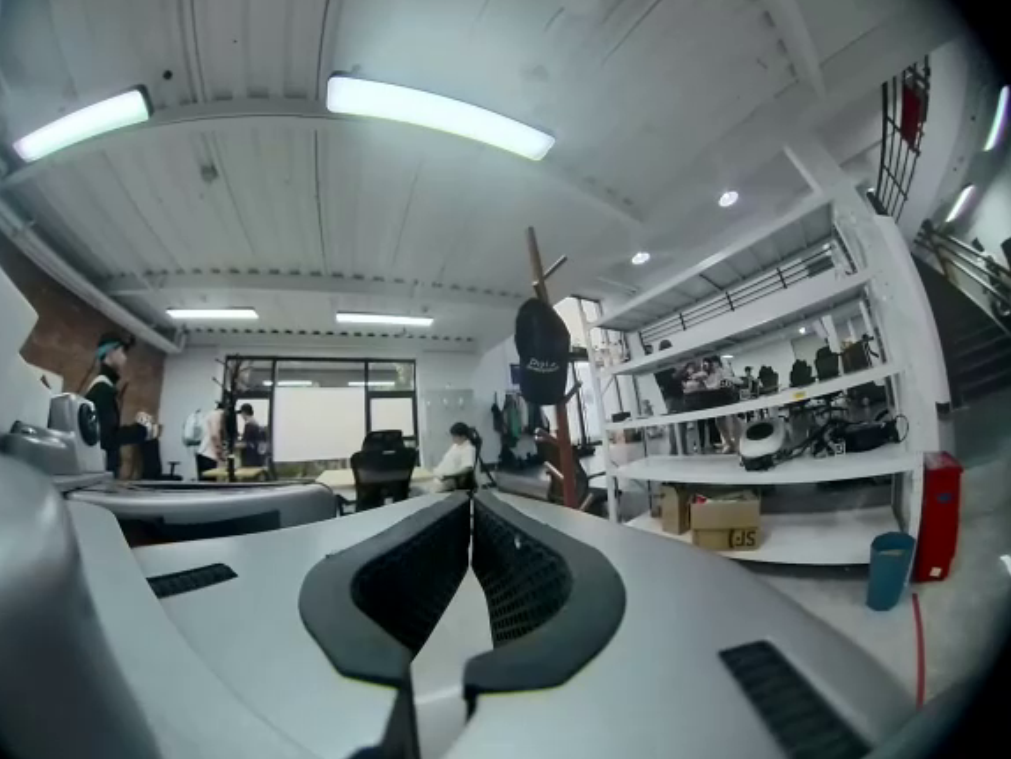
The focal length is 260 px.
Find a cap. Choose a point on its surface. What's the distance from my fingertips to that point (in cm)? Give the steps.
Where the fingertips would meet: at (451, 490), depth ≈ 10.7 cm
Cap: at (541, 333), depth ≈ 63.5 cm
Ahead = object depth − fingertip depth = 63.5 − 10.7 = 52.8 cm
Right of the fingertips ≈ 18.8 cm
Down from the fingertips ≈ -13.2 cm
Distance = √(ahead² + right² + down²) = √(52.8² + 18.8² + (-13.2)²) = 57.6 cm
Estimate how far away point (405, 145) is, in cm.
136.5
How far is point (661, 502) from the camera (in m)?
1.442
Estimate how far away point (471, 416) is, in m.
4.547
